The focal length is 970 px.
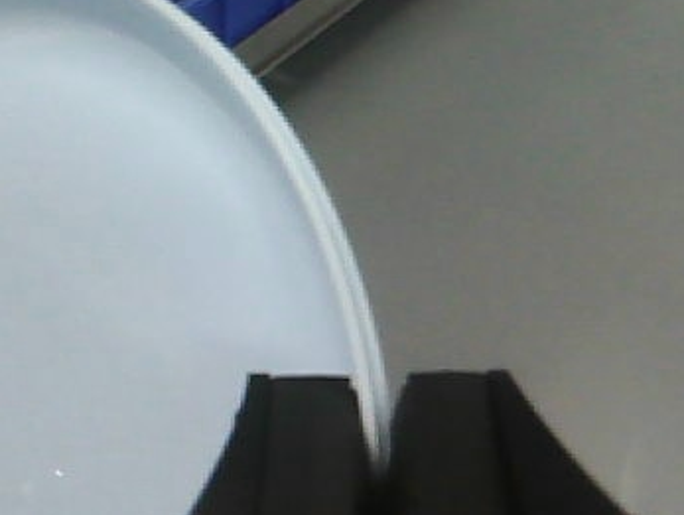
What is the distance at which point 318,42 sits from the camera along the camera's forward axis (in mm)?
1884

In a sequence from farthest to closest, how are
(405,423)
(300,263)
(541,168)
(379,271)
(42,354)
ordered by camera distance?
(541,168) → (379,271) → (42,354) → (300,263) → (405,423)

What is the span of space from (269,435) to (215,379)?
79 mm

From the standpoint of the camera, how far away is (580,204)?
154.5cm

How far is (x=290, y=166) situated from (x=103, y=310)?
2.08 inches

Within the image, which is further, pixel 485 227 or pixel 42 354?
pixel 485 227

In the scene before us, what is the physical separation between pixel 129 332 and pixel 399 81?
164.9 centimetres

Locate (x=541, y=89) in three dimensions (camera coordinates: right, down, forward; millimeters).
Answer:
(362, -305, 1744)

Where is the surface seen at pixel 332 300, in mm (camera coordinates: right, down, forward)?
(-1, 7, 150)

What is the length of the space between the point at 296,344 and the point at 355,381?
57 mm

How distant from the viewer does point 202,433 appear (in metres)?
0.181

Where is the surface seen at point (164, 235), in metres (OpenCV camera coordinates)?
(-0.033, -0.004, 0.182)

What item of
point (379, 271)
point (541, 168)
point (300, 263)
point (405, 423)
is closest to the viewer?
point (405, 423)

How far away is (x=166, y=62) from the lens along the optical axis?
0.179 m

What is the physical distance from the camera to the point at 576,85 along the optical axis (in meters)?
1.746

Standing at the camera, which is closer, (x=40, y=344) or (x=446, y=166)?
(x=40, y=344)

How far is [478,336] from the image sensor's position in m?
1.390

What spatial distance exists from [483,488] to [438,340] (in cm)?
130.3

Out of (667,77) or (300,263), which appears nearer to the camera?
(300,263)

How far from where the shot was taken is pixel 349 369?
13.8cm

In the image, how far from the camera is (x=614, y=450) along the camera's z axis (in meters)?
1.257

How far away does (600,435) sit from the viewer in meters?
1.273

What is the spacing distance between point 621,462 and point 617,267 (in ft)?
1.066
